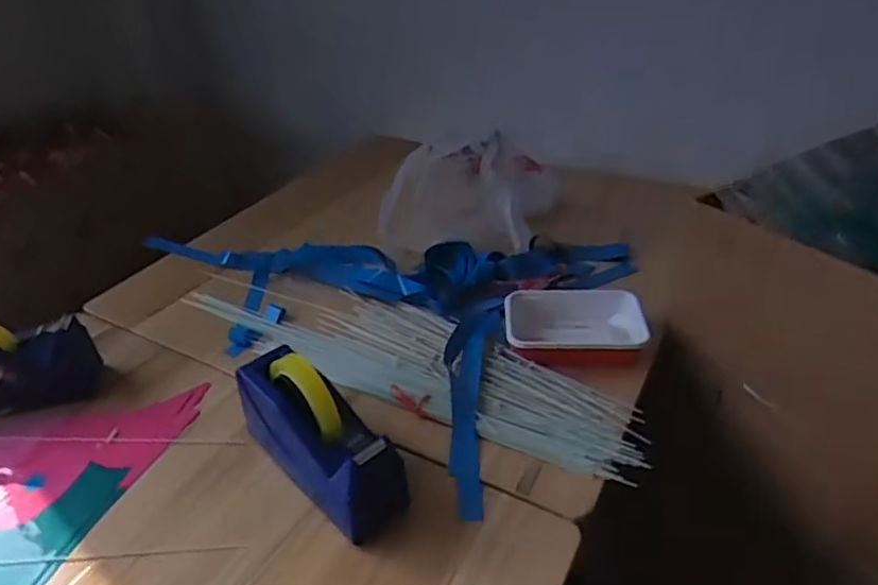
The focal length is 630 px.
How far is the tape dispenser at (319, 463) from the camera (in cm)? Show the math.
Edge pixels: (245, 363), (395, 519)
Real size ≈ 21.7 cm
Size in the image = √((395 - 245)² + (519 - 363)²) = 216 px
Distance from the camera = focal length × real size / size in the image = 630 × 21.7 / 216 = 63.3 cm
